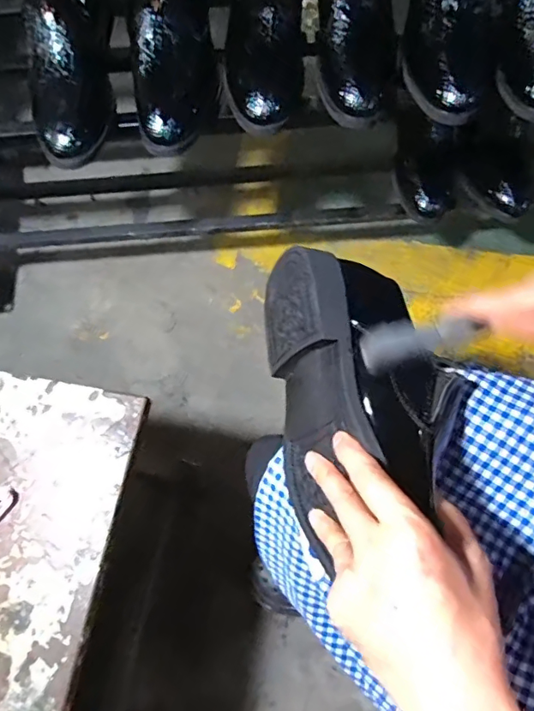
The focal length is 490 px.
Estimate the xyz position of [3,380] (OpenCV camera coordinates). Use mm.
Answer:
(-248, 24, 469)

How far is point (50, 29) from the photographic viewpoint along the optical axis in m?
0.543

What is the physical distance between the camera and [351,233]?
3.079 ft

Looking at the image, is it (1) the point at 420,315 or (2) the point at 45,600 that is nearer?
(2) the point at 45,600

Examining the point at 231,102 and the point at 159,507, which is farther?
the point at 159,507

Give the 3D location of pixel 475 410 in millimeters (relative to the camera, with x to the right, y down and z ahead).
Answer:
(145, 39, 335)

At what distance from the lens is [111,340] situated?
0.895m

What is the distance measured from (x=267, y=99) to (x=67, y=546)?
0.499 m

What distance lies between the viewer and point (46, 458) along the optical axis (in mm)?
445

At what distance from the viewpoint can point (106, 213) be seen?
994 millimetres

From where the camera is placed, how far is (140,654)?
718mm

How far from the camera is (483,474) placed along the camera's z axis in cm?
33.4

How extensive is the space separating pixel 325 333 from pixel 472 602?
0.177 metres

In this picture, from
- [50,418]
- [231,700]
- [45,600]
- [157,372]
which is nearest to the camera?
[45,600]

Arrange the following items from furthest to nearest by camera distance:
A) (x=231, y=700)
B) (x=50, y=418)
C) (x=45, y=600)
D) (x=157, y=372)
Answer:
(x=157, y=372) → (x=231, y=700) → (x=50, y=418) → (x=45, y=600)

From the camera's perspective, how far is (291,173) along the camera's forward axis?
86.8 centimetres

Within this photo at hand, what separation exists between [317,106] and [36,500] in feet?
1.712

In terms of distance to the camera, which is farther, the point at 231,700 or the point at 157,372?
the point at 157,372

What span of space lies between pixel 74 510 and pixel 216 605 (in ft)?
1.379

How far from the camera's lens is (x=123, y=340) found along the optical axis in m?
0.895

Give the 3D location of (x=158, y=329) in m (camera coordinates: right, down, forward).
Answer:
(-0.195, -0.046, 0.890)

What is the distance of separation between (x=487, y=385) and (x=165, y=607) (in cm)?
61.6

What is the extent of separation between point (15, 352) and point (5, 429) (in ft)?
1.676
